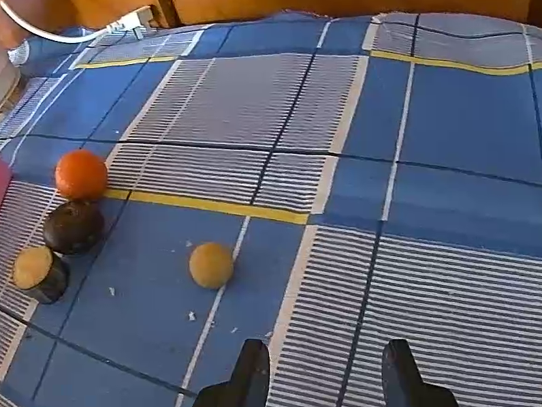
If you guide a person facing the camera toward the dark round fruit @ (74, 225) by clock directions, with 12 straight ahead, is it closer to 3 o'clock or 9 o'clock?
[A] 3 o'clock
[B] 9 o'clock
=> A
Want the dark round fruit @ (74, 225) farther from the image centre? Push it from which side, left or right?
[A] left
[B] right
=> B
